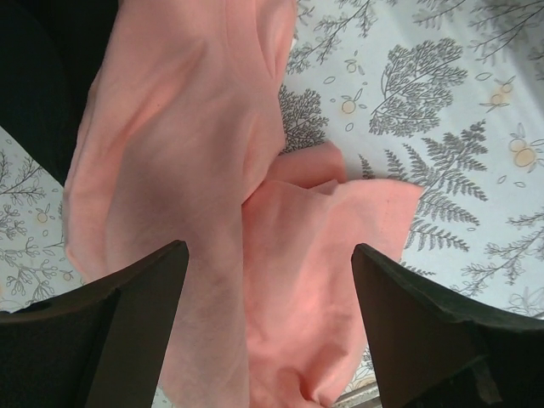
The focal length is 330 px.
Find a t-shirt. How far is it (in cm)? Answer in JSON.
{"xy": [212, 170], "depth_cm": 16.9}
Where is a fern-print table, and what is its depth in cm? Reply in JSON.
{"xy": [476, 127], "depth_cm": 22.1}
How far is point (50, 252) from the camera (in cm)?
28.2
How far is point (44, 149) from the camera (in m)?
0.214
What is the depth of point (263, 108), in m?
0.186
